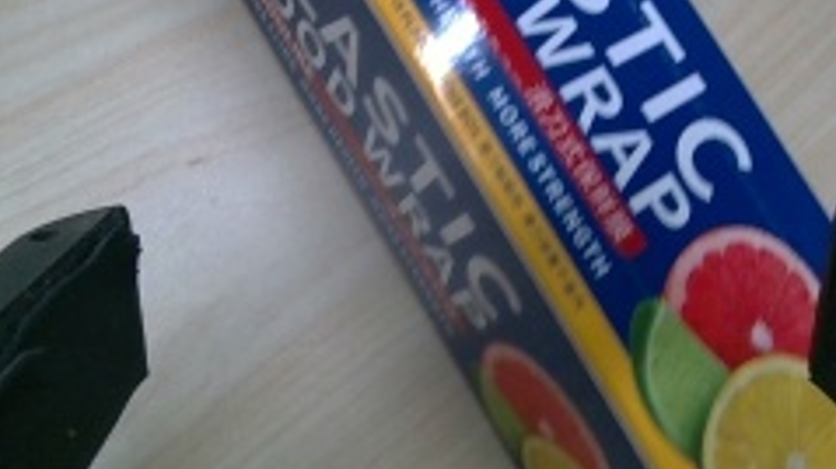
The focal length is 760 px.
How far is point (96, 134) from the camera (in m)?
0.147
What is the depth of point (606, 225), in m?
0.111
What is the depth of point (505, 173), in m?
0.111
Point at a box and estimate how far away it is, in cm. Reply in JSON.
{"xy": [599, 215], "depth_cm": 11.1}
